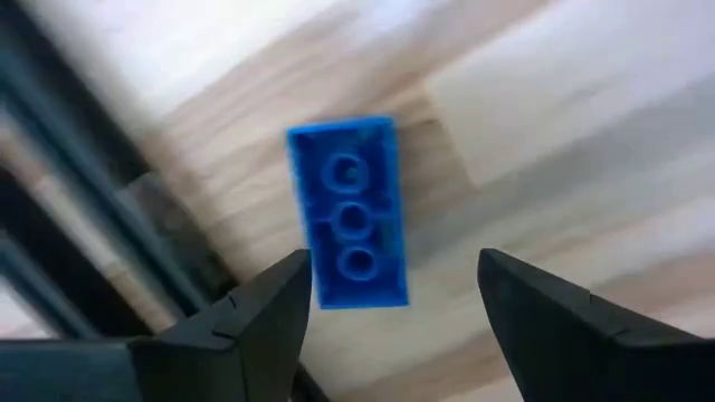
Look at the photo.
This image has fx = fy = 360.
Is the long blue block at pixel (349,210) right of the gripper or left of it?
left
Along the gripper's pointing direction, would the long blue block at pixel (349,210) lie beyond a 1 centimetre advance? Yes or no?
yes
